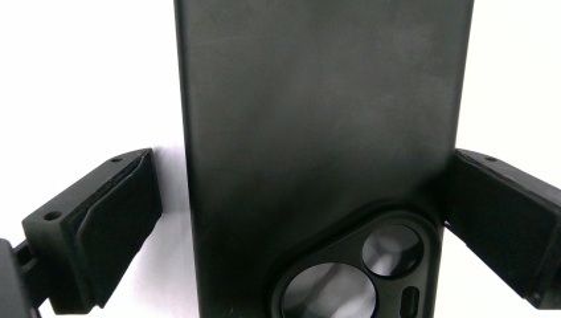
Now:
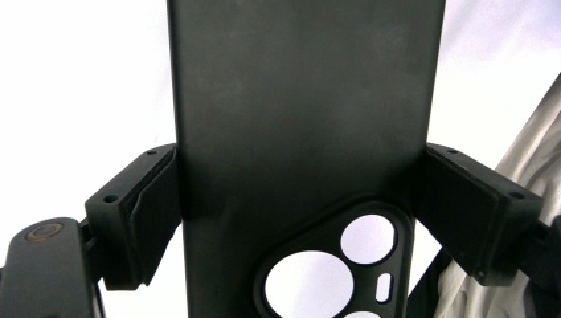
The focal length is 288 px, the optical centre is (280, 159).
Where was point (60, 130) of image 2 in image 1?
[45, 36]
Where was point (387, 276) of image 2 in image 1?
moved
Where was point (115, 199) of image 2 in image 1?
on the gripper
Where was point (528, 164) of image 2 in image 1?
out of view
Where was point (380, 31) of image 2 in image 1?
moved
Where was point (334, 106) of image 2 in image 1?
moved
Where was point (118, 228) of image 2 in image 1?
on the gripper
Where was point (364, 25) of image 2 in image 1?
moved
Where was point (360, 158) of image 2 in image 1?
moved
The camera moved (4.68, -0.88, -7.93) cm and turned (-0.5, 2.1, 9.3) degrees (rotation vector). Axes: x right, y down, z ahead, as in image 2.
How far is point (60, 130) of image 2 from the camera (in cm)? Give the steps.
Match in image 1: (45, 36)
Lens distortion: small
Without the rotation = (45, 36) rotated by (0.5, -2.1, -9.3) degrees = (8, 71)
Disparity in y = 71 − 130 = -59 px
Pixels from centre = 71 − 159 = -88 px
Depth = (focal length × move down − pixels from centre × move ahead) ÷ disparity = (288 × (-0.88) − (-88) × (-7.93)) ÷ (-59) = (-253.44 − 697.84) ÷ (-59) = -951.28 ÷ (-59) = 16.1 cm
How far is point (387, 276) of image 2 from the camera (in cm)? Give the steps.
Match in image 1: it moved, so can't triangulate
Depth by eye ≈ 8.9 cm
